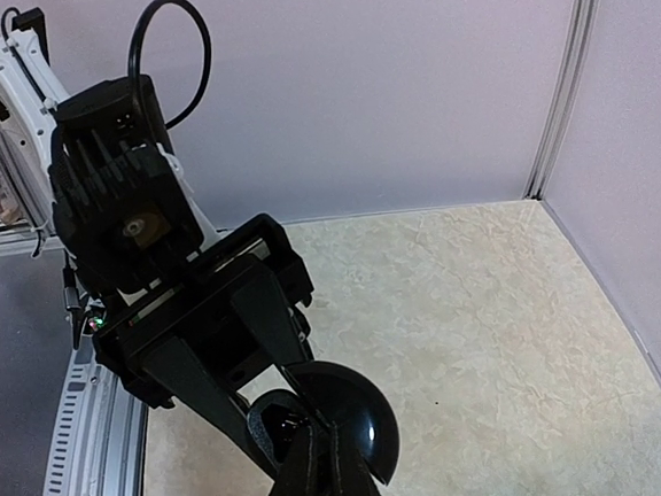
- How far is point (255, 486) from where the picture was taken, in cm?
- ~36.5 cm.
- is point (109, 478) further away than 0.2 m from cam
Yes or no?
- Yes.
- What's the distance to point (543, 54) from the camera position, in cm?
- ~55.9 cm.
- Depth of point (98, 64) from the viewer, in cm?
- ~47.2 cm.
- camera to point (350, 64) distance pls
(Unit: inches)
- ~21.6 in.
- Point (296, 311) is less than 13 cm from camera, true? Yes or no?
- No.
